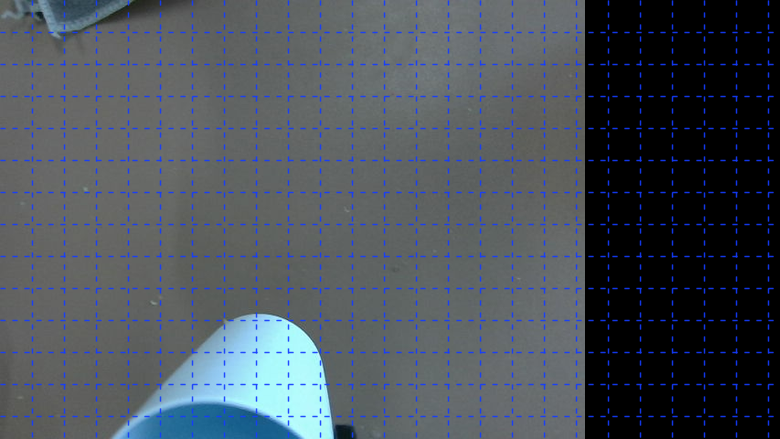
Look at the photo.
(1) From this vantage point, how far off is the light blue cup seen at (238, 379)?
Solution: It's 5.6 inches away.
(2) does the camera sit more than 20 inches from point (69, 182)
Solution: no
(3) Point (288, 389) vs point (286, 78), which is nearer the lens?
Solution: That would be point (288, 389).
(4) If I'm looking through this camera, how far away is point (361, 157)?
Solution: It's about 9.9 inches away.
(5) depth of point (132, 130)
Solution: 10.6 inches, roughly.
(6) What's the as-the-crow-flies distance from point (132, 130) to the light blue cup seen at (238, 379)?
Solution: The distance is about 7.4 inches.
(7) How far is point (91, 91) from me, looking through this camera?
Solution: It's 10.8 inches away.
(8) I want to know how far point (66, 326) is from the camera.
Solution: Close to 10.4 inches.
